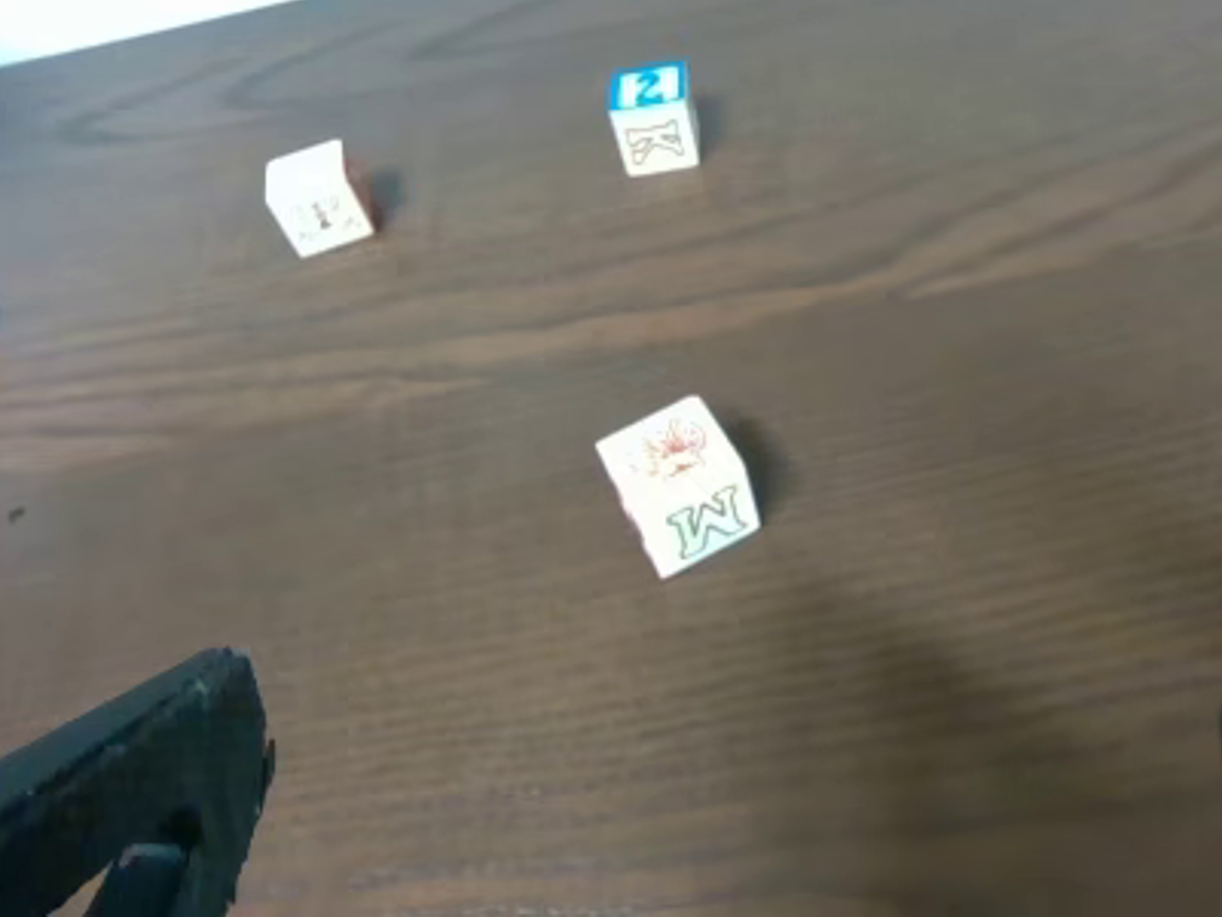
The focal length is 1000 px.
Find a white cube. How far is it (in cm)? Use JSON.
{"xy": [655, 120], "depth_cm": 37.2}
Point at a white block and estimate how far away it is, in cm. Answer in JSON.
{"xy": [673, 463], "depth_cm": 25.5}
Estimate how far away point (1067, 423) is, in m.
0.275
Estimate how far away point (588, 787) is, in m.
0.228
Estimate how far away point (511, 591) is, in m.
0.268
